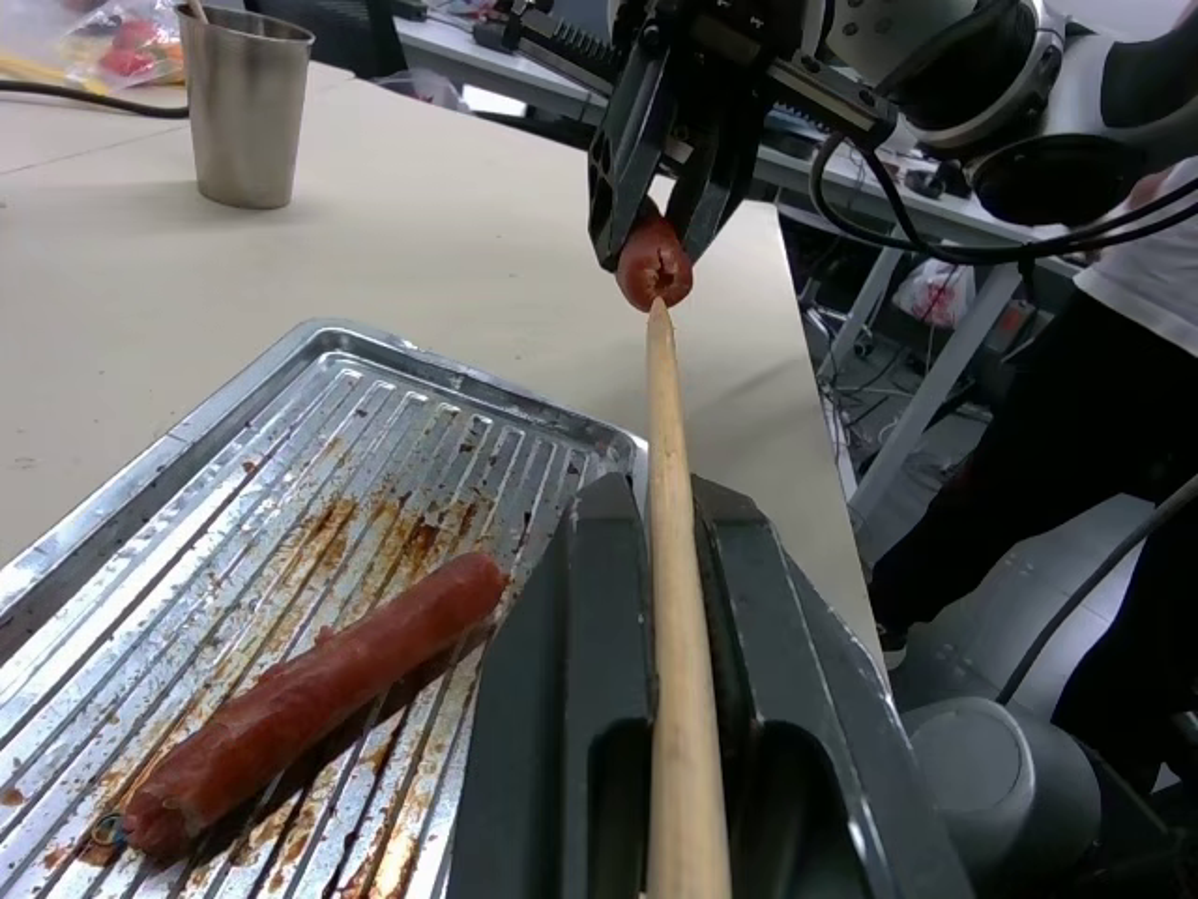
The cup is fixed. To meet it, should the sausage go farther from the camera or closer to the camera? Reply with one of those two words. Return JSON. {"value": "farther"}
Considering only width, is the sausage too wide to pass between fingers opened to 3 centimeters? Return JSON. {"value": false}
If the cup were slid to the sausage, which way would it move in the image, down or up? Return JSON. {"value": "down"}
